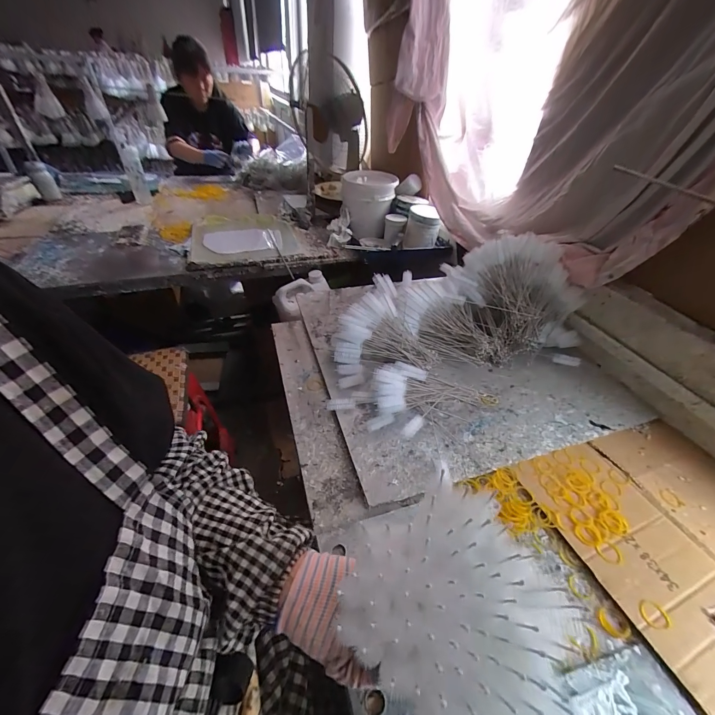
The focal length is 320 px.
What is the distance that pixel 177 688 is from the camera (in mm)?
213

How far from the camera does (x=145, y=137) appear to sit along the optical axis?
6.563ft

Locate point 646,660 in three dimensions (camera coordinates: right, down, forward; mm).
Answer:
(317, 333, 355)

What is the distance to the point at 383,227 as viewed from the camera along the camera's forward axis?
3.767 feet

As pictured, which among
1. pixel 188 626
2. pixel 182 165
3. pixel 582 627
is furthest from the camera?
pixel 182 165

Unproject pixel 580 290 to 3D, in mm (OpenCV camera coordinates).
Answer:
(479, -144, 693)

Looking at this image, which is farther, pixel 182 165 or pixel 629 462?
pixel 182 165

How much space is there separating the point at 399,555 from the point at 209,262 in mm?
955

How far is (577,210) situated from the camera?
2.247ft

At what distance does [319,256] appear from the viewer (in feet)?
3.448

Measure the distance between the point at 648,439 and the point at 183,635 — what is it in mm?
727

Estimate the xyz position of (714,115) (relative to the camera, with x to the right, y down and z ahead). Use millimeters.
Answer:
(518, -351, 469)

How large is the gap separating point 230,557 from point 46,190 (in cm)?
154.5

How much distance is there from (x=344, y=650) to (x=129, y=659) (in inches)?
6.04

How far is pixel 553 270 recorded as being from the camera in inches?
27.23

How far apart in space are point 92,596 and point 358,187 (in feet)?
3.685

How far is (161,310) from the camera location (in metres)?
1.634

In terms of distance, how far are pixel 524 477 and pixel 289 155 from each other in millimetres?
2020

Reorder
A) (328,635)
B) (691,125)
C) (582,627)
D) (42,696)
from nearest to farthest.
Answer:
(42,696) → (328,635) → (582,627) → (691,125)

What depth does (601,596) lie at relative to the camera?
15.86 inches

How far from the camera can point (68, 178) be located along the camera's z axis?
1.284 m

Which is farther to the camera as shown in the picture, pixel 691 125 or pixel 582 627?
pixel 691 125
